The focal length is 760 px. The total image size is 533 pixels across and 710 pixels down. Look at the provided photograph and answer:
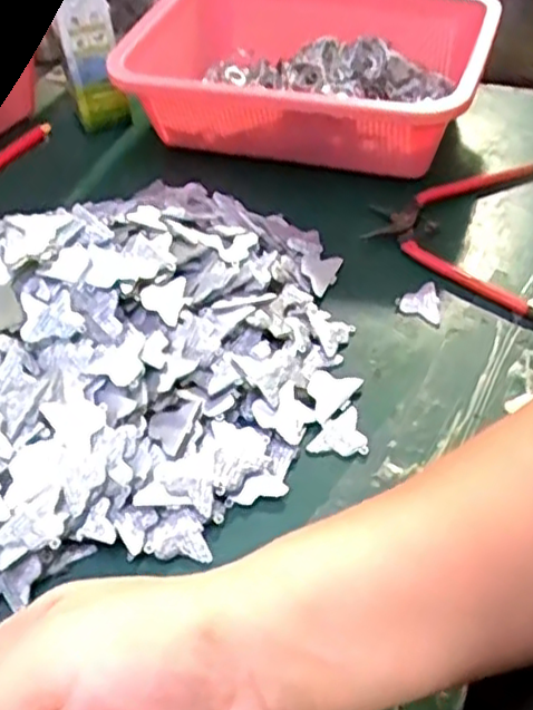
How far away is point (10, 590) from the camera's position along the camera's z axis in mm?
351

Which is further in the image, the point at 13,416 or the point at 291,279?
the point at 291,279

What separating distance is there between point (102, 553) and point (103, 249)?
0.173 metres

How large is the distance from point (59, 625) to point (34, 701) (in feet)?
0.061

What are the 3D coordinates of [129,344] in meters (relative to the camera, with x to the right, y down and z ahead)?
(-0.073, -0.005, 0.412)

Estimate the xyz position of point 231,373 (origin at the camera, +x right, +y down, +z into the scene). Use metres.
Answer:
(-0.019, 0.010, 0.408)

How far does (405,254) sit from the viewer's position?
1.621ft

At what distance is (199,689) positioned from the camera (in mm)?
208

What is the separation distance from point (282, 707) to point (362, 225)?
1.168ft

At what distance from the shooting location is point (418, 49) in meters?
0.611

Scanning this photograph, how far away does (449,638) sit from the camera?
0.240m

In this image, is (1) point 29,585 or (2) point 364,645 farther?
(1) point 29,585

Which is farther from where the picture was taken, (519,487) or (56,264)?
(56,264)

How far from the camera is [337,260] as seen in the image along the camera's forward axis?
19.30 inches

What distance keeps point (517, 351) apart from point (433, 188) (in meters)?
0.158

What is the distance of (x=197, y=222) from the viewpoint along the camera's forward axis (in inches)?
19.55

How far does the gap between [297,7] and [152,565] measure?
1.584ft

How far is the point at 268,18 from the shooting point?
637mm

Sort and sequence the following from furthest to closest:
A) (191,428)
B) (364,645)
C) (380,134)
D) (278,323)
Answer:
(380,134)
(278,323)
(191,428)
(364,645)

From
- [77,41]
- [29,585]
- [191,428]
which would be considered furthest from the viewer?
[77,41]

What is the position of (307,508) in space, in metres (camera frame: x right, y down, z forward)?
(0.020, 0.076, 0.375)

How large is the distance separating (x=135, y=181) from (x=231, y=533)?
336mm

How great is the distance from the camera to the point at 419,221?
51.2 centimetres
